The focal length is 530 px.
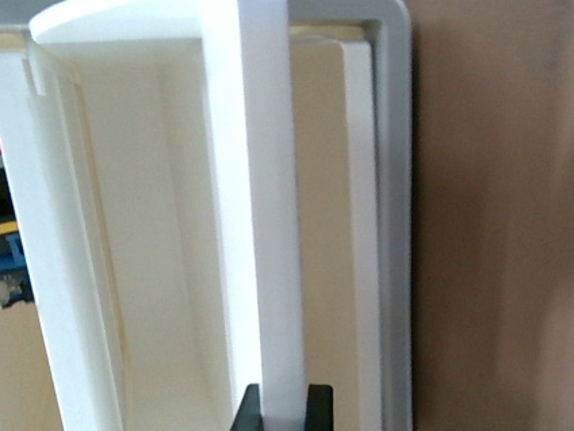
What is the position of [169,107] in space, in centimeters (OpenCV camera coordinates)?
(-7.2, -6.6, 33.2)

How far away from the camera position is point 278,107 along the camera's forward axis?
0.12 metres

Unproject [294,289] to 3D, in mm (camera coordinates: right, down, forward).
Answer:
(2, 19, 131)

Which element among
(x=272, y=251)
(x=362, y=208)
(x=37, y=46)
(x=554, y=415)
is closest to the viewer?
(x=272, y=251)

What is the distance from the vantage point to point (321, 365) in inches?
11.16

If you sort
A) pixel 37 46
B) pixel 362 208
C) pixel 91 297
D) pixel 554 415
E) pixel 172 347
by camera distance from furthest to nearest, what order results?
pixel 172 347 > pixel 362 208 > pixel 91 297 > pixel 37 46 > pixel 554 415

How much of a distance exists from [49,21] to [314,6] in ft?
0.31

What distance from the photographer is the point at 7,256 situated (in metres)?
0.23

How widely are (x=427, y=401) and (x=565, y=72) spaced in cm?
16.8

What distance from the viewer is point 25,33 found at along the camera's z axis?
0.18m

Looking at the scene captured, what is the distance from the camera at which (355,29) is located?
0.22m

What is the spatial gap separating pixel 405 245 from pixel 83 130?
163mm

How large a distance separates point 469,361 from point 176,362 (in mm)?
247

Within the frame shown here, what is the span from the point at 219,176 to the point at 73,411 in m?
0.13

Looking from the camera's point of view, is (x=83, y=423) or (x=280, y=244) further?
(x=83, y=423)

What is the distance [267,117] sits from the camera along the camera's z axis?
4.90 inches

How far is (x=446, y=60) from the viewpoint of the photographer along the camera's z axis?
205 mm

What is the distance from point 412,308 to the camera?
0.840 feet

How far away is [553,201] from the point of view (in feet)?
0.52

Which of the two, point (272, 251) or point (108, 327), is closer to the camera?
point (272, 251)

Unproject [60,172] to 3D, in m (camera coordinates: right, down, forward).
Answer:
(-0.085, -0.016, 0.203)

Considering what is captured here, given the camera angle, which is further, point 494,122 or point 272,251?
point 494,122
